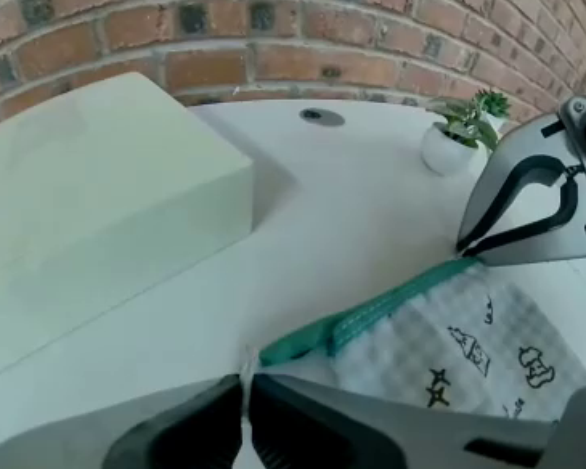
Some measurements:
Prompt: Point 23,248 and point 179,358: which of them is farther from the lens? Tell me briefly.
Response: As for point 23,248 and point 179,358, the farther away is point 179,358.

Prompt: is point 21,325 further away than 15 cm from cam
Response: no

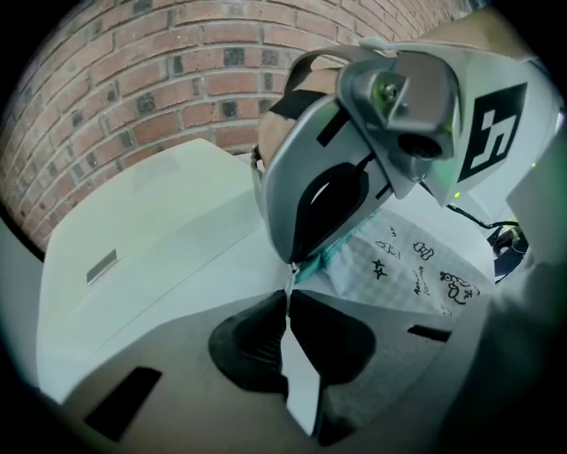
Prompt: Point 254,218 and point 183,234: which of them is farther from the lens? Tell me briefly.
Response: As for point 254,218 and point 183,234, the farther away is point 254,218.

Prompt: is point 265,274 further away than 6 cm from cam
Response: yes

